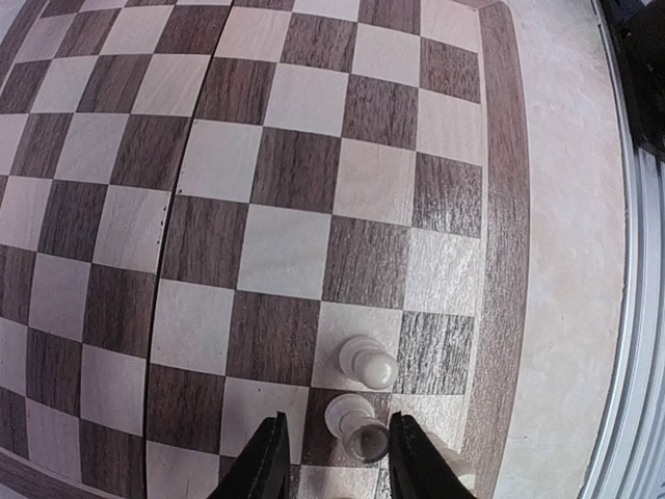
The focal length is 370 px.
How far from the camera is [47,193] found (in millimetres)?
118

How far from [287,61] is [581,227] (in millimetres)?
174

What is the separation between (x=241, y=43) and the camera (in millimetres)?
136

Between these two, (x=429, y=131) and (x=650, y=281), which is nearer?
(x=429, y=131)

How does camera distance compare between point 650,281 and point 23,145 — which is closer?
point 23,145

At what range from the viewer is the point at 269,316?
0.123 metres

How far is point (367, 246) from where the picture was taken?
13.1 centimetres

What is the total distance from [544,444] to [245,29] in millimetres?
251

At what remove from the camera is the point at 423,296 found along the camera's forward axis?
131mm

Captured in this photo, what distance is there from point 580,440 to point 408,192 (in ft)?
0.570

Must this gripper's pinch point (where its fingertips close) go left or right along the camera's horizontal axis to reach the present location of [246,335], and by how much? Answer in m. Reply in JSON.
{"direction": "left", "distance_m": 0.031}

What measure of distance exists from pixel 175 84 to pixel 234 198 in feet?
0.187

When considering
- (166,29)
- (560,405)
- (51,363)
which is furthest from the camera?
(560,405)

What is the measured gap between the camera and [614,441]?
0.159 meters

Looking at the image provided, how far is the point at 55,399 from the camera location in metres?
0.108

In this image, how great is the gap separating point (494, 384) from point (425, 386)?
0.100ft

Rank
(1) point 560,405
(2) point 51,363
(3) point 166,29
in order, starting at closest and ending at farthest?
(2) point 51,363 → (3) point 166,29 → (1) point 560,405

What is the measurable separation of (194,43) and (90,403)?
153 mm

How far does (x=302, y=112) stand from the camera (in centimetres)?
13.5

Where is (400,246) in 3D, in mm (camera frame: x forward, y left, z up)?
(132, -24, 1)

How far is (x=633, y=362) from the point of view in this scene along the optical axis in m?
0.167

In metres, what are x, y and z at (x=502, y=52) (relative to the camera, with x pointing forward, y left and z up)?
(0.153, -0.085, 0.099)

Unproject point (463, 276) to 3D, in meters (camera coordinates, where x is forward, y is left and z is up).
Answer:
(0.134, -0.050, -0.010)

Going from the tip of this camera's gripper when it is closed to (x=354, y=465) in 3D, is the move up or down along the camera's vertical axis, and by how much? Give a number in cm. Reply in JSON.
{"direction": "down", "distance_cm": 2.9}

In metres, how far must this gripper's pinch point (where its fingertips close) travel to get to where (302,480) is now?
0.042

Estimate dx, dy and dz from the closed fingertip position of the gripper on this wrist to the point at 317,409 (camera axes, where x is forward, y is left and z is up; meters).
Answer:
(0.027, 0.007, -0.005)
